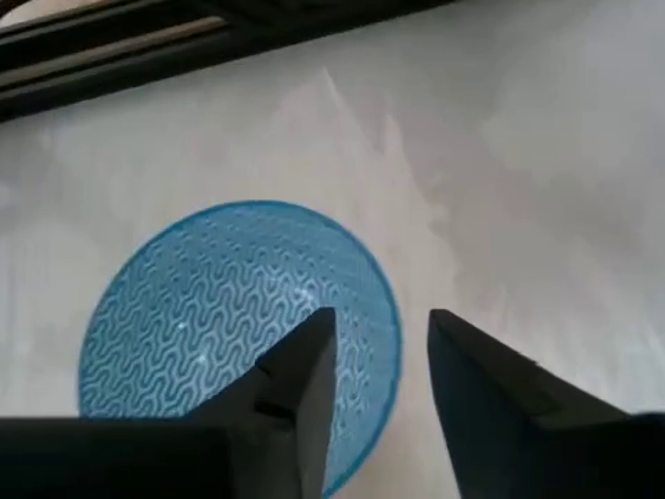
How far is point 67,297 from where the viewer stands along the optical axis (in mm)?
304

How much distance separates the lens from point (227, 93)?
1.199 feet

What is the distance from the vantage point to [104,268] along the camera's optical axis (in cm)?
31.1

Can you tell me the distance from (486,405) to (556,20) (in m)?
0.357

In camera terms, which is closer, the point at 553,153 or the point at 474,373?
the point at 474,373

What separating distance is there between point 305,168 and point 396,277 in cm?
10.7

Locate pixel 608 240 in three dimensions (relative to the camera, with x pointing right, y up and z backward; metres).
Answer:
(0.167, 0.005, -0.270)

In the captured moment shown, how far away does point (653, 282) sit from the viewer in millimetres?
254

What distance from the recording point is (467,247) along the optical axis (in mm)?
280

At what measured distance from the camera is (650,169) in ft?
0.932

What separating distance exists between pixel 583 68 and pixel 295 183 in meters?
0.221

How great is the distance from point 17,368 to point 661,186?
42.3 centimetres

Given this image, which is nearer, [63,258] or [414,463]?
[414,463]

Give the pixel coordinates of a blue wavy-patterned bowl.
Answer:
(223,333)

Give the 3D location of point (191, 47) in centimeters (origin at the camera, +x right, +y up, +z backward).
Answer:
(-11.2, 16.0, -35.5)

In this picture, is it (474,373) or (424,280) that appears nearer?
(474,373)

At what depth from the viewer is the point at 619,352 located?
0.238 m

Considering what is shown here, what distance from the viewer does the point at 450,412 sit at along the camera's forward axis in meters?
0.085
